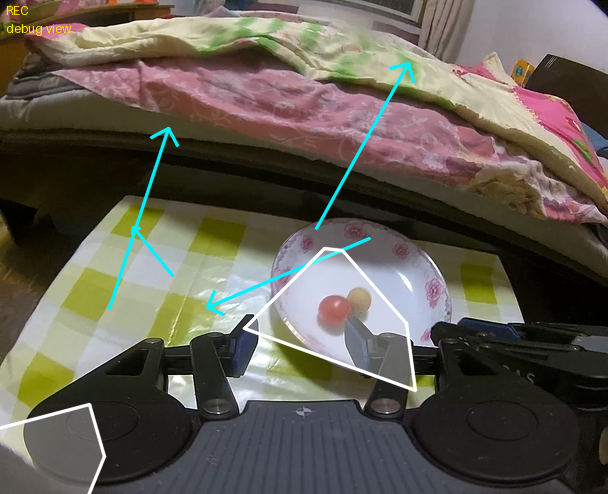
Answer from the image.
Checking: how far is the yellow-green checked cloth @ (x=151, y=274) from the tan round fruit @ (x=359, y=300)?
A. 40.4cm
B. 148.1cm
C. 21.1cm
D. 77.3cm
C.
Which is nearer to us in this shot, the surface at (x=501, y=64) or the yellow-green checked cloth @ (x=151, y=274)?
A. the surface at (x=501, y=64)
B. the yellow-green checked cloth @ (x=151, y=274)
B.
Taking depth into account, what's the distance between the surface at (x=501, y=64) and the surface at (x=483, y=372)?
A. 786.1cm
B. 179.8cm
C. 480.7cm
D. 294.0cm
B.
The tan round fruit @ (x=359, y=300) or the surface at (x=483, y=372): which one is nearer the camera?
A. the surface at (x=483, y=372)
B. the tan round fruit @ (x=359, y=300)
A.
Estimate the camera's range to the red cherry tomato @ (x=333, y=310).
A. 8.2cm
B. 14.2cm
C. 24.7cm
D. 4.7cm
C.
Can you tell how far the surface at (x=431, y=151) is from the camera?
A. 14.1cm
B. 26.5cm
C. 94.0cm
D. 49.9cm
B.
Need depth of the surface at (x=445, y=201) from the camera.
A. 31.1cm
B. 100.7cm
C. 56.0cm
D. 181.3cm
A.
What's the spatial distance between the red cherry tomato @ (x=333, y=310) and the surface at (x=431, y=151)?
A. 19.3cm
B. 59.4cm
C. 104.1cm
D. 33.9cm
A.
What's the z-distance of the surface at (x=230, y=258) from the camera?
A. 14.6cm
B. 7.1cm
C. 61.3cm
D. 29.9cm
D.
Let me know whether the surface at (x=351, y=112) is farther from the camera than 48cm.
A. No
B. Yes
A.
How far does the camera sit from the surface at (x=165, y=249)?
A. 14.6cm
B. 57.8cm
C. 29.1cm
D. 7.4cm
C.
